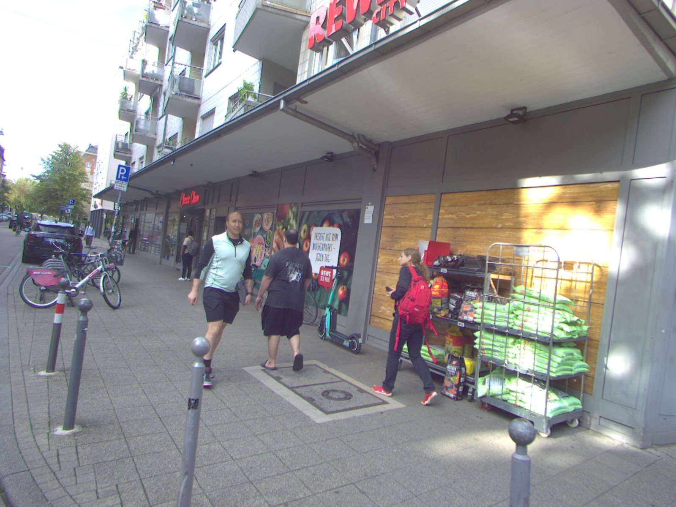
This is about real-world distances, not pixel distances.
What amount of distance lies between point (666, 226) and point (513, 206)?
63.4 inches

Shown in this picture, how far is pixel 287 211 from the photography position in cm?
1008

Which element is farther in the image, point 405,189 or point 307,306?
point 405,189

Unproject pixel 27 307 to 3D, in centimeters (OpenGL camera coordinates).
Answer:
(-554, -93, -750)

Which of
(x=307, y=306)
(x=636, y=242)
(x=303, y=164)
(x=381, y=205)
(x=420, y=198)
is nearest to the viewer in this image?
(x=636, y=242)

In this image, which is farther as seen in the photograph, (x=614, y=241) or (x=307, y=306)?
(x=307, y=306)

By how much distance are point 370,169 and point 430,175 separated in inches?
55.6

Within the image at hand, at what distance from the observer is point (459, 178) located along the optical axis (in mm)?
5897

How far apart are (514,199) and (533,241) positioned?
23.0 inches

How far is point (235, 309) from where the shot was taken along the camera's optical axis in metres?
4.66

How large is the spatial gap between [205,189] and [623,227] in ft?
45.8

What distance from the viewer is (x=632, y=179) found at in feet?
13.5

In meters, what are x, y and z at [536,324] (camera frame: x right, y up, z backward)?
(1.92, -0.66, -3.98)

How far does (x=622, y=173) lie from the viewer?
4195 mm

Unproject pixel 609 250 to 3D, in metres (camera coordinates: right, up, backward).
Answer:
(2.78, 0.03, -4.25)

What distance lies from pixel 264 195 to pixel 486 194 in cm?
693

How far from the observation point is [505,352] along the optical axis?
4.22m

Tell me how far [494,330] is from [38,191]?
7104 cm

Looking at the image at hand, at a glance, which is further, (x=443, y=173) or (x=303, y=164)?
(x=303, y=164)

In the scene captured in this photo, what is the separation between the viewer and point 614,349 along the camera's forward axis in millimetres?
4064

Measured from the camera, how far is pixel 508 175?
17.3ft

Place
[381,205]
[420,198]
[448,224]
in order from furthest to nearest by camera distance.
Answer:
[381,205] > [420,198] > [448,224]

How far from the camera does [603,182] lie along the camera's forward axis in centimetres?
433
